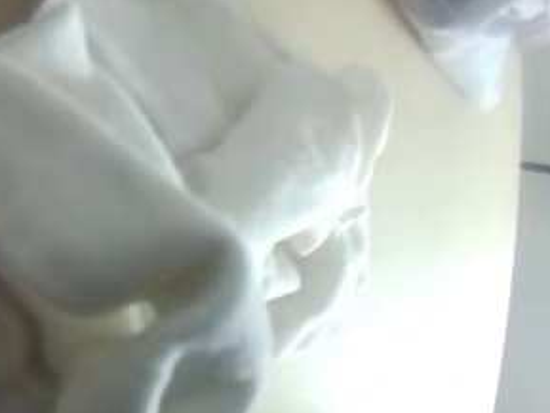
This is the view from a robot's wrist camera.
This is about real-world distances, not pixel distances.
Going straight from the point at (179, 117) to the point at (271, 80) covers 5.7 cm.
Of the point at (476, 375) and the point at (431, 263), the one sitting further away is the point at (476, 375).
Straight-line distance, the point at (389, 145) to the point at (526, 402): 133.7 cm.
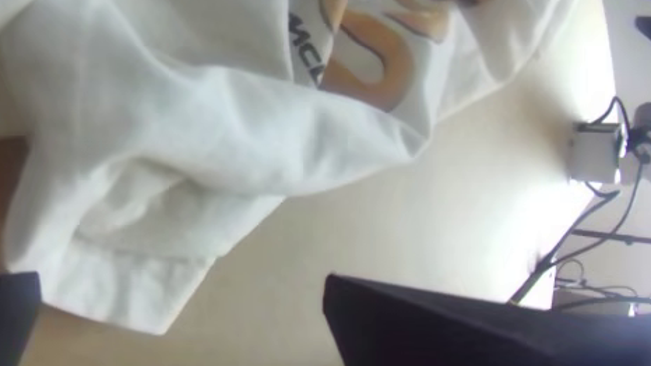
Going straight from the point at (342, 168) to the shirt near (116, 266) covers 9.4 cm.
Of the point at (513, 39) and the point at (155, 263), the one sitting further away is the point at (513, 39).
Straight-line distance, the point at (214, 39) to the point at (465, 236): 23.9 cm.
